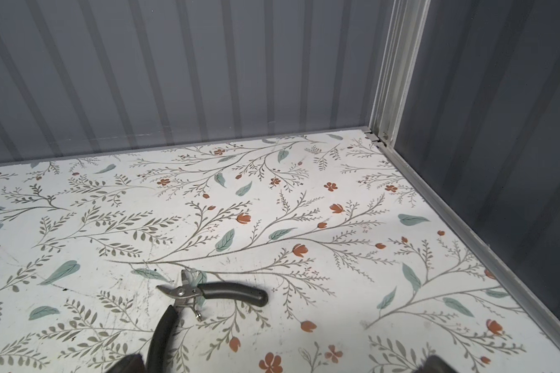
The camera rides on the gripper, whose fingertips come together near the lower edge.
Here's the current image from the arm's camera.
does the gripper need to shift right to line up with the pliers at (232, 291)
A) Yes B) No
B
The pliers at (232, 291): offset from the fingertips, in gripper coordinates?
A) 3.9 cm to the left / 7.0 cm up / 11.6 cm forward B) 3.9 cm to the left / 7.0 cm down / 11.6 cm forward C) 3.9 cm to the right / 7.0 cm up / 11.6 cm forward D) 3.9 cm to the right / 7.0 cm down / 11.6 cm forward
B
